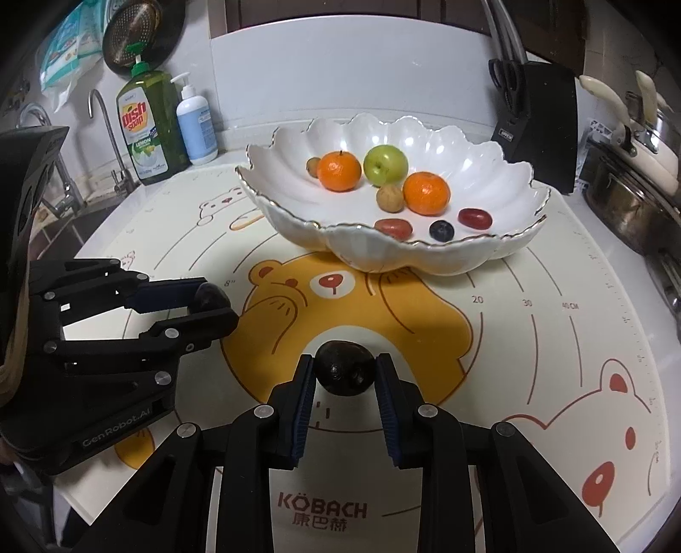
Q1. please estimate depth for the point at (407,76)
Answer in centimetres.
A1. 32.1 cm.

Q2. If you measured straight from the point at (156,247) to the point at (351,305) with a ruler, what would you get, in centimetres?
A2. 22.8 cm.

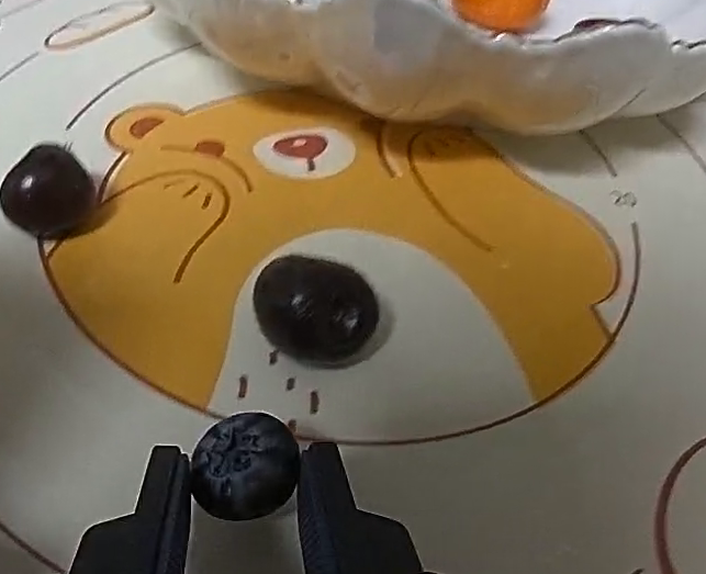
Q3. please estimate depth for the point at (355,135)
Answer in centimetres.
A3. 22.7 cm.

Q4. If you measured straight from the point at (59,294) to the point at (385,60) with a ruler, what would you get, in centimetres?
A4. 10.7 cm.

